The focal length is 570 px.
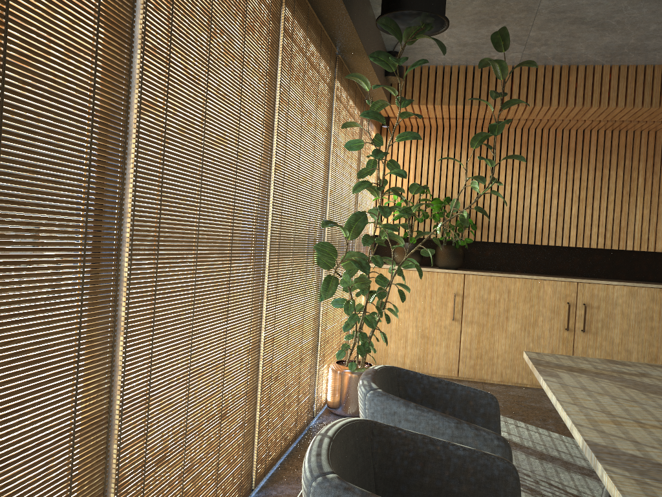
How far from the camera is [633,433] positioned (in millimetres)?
1940

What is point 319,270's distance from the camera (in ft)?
15.2

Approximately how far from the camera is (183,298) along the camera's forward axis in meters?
2.32

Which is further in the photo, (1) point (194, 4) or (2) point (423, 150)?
(2) point (423, 150)

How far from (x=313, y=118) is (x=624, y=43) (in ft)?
10.4

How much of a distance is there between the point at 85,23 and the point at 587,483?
3976 millimetres

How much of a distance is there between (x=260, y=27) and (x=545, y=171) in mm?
5278

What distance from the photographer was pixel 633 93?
229 inches

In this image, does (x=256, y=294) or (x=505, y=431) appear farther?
(x=505, y=431)

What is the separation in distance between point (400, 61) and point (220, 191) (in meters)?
1.91

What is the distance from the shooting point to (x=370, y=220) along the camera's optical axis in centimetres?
710

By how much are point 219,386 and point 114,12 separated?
1703 mm

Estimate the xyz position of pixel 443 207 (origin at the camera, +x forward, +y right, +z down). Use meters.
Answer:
(7.04, 1.38, -0.50)

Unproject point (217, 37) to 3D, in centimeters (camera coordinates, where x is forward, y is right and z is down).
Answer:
(247, -49, -91)

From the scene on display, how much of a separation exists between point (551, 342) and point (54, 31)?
614 centimetres

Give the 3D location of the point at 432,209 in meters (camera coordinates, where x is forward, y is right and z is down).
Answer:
(7.35, 1.31, -0.50)

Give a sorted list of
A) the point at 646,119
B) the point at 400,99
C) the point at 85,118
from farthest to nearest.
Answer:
the point at 646,119, the point at 400,99, the point at 85,118

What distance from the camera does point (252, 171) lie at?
9.79 ft

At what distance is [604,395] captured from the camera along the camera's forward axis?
2461 millimetres

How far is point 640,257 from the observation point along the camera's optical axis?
276 inches

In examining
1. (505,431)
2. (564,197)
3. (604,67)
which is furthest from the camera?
(564,197)

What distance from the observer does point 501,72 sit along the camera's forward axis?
4.59 meters

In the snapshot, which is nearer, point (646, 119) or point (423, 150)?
point (646, 119)
